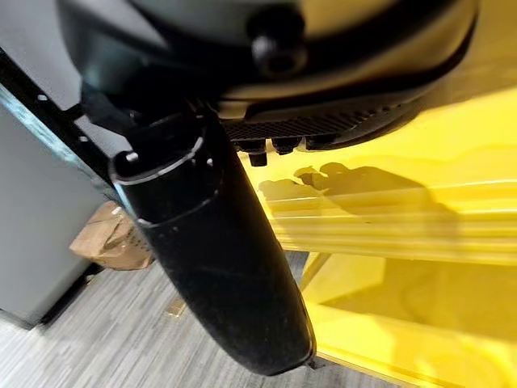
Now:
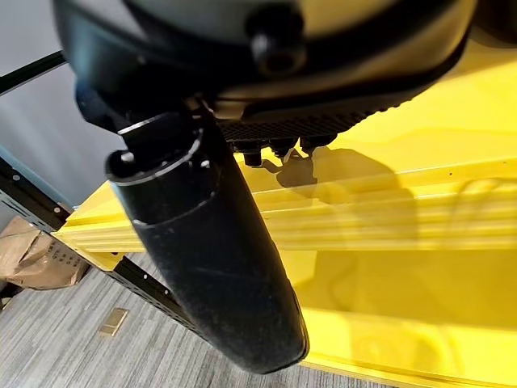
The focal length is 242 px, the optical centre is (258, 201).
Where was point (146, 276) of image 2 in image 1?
hidden
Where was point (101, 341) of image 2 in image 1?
[167, 321]
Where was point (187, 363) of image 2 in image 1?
hidden
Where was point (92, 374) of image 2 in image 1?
[159, 350]
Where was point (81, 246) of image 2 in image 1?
hidden
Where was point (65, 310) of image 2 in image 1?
[138, 290]
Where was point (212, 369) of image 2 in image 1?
hidden
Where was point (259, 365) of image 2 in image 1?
on the gripper
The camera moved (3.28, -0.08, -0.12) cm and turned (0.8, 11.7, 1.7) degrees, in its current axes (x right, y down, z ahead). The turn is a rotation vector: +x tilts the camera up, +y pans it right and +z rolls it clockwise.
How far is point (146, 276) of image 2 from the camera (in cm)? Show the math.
In image 1: hidden, so can't triangulate
Estimated depth ≈ 44.8 cm
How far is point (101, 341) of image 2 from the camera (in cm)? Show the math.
In image 1: (167, 321)
Lens distortion: small
Corrected for the turn = (167, 321) rotated by (-0.8, -11.7, -1.7) degrees = (108, 342)
Shift in x = 108 - 101 = 7 px, too small to triangulate
Estimated depth ≈ 92.7 cm
